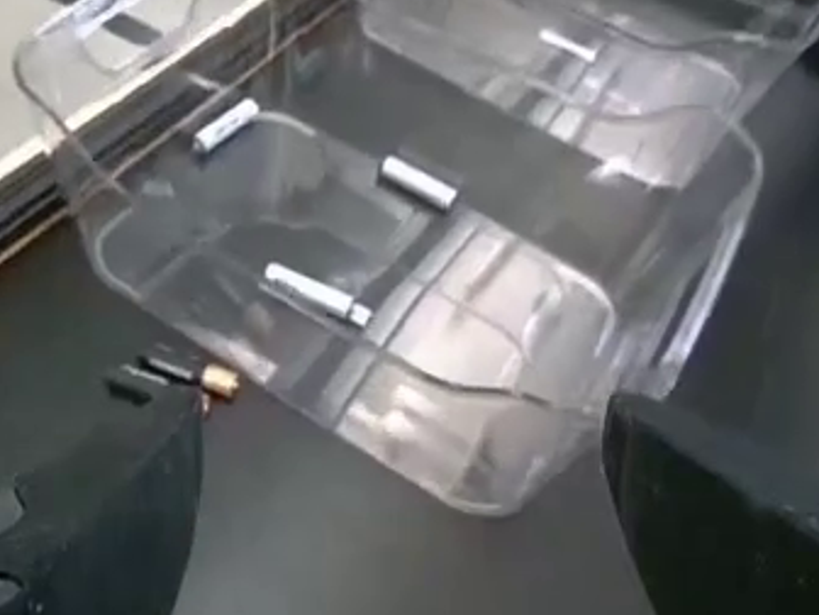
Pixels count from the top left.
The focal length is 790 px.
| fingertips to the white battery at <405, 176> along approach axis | 0.322 meters. |
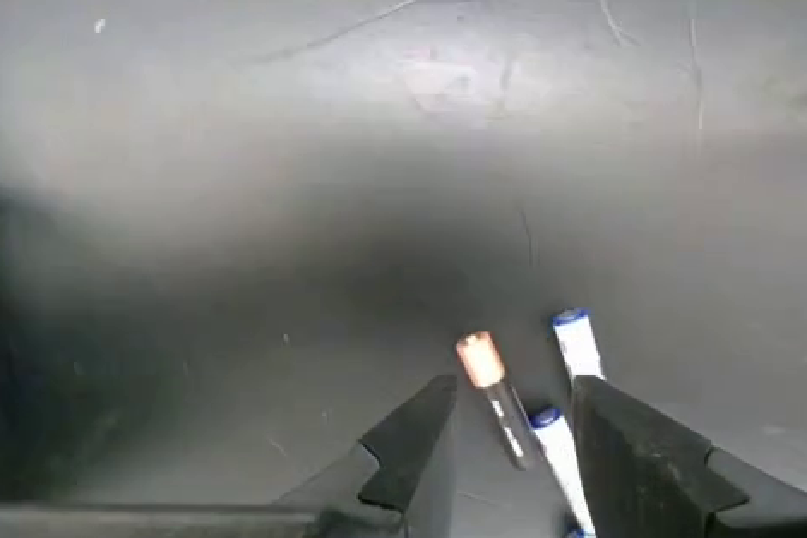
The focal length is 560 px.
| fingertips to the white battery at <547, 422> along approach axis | 0.051 meters. |
